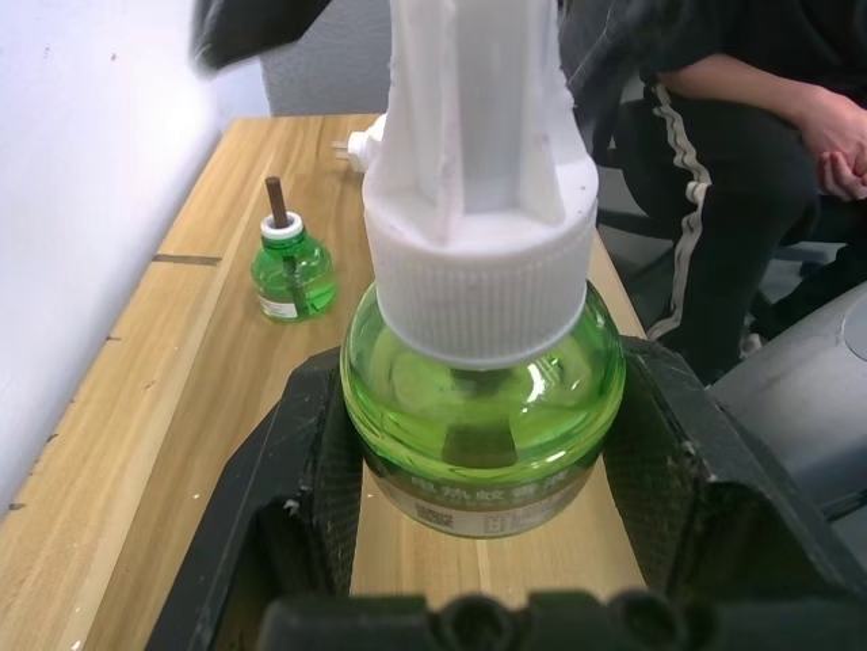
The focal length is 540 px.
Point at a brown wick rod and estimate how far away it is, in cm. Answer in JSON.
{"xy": [275, 193], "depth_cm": 26.4}
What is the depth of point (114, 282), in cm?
31.8
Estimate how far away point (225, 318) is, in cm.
29.5
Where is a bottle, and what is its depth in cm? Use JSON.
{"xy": [293, 270], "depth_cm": 28.3}
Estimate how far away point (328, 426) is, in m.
0.071
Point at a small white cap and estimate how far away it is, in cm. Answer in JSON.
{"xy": [275, 233], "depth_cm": 27.3}
